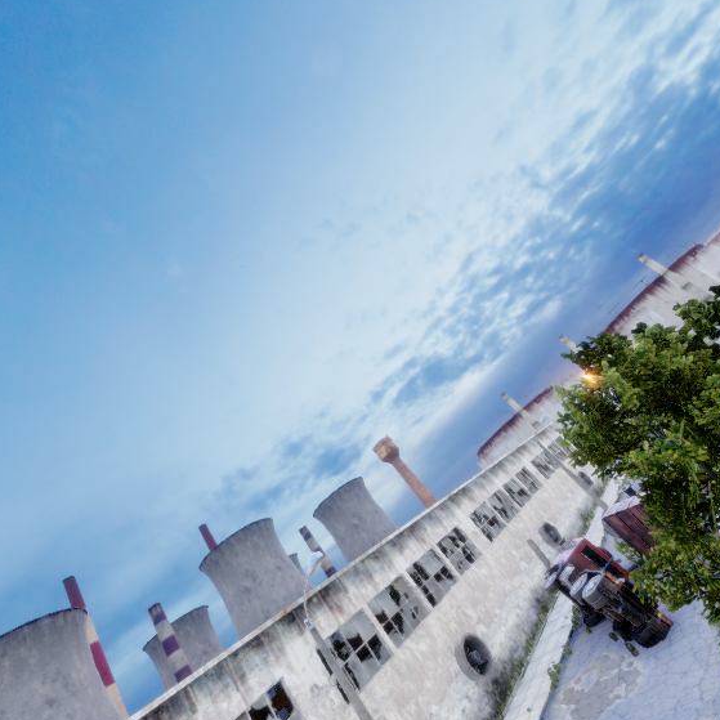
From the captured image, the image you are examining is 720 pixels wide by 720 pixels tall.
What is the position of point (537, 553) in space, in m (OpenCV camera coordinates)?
(10.97, 12.15, 25.65)

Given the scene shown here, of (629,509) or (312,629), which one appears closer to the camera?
(312,629)

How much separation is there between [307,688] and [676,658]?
14155 mm

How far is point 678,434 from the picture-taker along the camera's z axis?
19918 mm

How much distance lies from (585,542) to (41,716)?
317 feet

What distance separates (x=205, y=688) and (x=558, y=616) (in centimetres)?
2257

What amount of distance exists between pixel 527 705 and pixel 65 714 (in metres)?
91.3

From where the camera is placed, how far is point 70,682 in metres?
73.1

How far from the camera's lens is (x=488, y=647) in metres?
23.9

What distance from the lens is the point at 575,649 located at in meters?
21.1

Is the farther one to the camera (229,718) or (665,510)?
(229,718)

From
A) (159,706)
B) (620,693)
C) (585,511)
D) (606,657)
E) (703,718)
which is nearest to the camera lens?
(703,718)

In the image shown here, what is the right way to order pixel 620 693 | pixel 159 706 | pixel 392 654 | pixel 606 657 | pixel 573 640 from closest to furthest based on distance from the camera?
pixel 159 706, pixel 620 693, pixel 606 657, pixel 392 654, pixel 573 640

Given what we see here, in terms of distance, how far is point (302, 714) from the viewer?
1607cm

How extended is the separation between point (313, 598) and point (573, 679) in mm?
12456

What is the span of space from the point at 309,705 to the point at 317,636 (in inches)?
196

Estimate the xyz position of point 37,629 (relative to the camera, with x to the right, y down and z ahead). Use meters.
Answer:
(-62.58, 52.55, 75.07)

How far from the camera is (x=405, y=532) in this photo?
27370 mm

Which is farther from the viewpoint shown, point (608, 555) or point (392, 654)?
point (608, 555)

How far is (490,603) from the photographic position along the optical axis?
87.5ft

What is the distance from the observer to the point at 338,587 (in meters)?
21.3

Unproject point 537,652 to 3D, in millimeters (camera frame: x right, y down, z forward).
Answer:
(10429, 17400, 24139)

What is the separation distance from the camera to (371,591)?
73.2 feet
